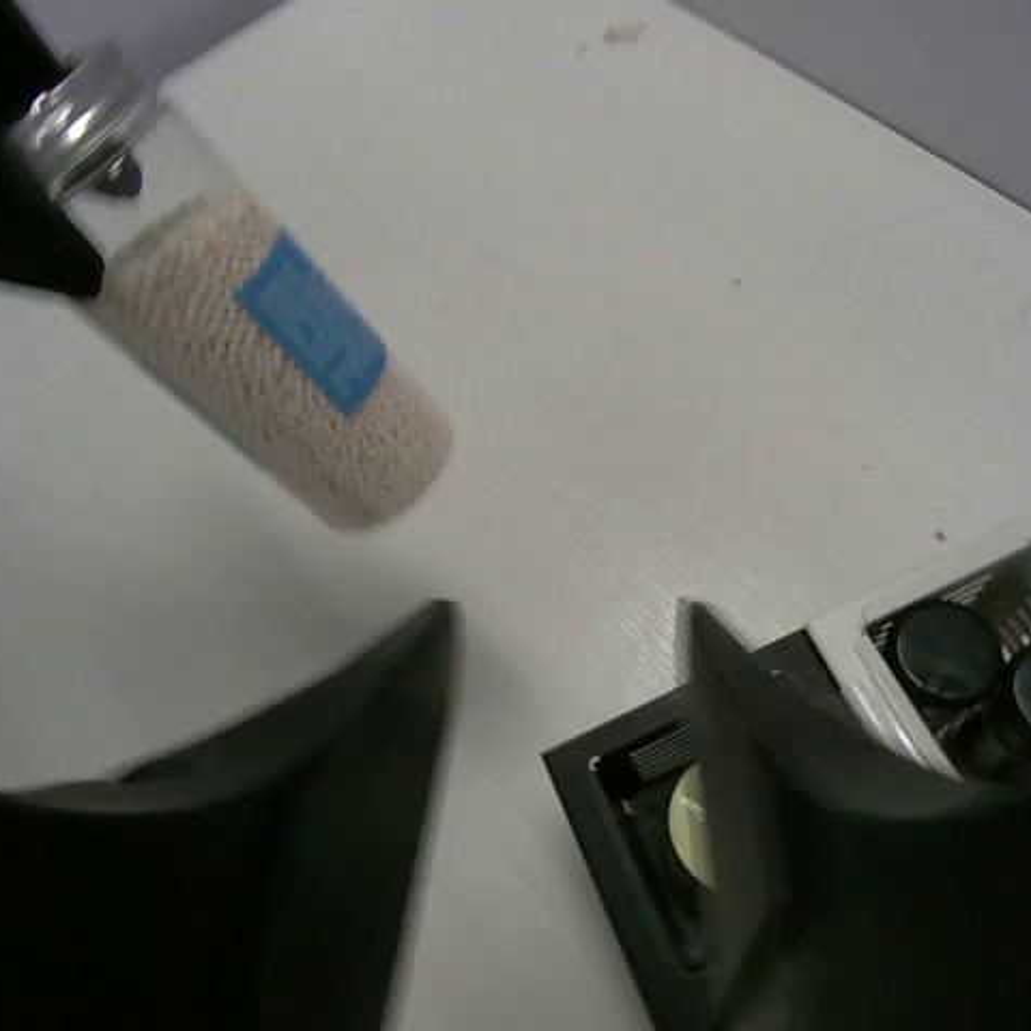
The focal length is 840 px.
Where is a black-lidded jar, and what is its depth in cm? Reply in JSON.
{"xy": [944, 656], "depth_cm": 30.1}
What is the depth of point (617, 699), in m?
0.441
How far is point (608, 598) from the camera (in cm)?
46.5
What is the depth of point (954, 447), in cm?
47.8
